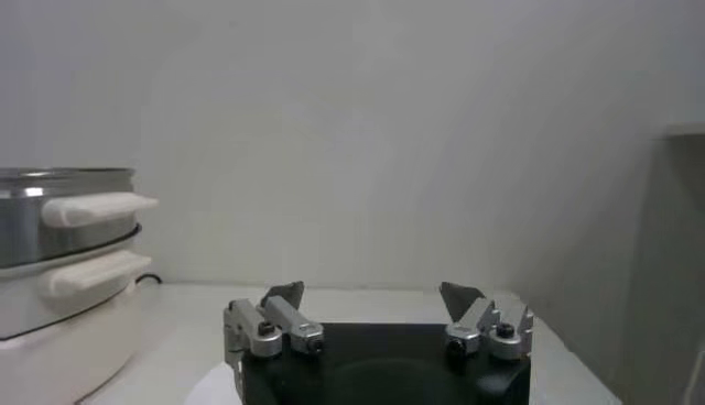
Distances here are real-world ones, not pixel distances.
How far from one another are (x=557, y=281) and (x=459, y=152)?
0.933 feet

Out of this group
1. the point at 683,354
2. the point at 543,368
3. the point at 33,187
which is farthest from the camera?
the point at 683,354

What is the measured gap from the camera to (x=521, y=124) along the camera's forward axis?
0.588 meters

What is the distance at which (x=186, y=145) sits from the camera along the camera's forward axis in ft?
2.112

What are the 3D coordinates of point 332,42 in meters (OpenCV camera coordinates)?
(-0.040, -0.266, 0.590)

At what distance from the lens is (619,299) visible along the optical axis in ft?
2.039

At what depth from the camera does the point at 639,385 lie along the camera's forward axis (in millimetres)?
642

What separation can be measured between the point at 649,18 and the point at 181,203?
2.707ft

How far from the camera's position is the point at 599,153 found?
1.926 feet

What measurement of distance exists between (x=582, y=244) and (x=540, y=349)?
0.843ft

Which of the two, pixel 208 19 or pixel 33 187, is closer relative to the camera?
pixel 33 187

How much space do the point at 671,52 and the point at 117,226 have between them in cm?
80.2

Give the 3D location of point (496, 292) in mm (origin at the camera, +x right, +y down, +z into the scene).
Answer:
(245, 154, 630)

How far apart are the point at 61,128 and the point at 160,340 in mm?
477

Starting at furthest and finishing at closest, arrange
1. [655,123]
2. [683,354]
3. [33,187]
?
[683,354] > [655,123] > [33,187]

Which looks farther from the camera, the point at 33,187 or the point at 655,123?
the point at 655,123

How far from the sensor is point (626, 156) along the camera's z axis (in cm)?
58.5

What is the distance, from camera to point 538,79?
576 mm

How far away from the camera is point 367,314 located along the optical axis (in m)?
0.549

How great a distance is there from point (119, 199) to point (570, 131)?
634 mm

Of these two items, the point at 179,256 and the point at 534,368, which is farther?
the point at 179,256

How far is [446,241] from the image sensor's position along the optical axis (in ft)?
2.057

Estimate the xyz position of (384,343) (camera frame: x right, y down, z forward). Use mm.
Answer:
(12, 59, 152)
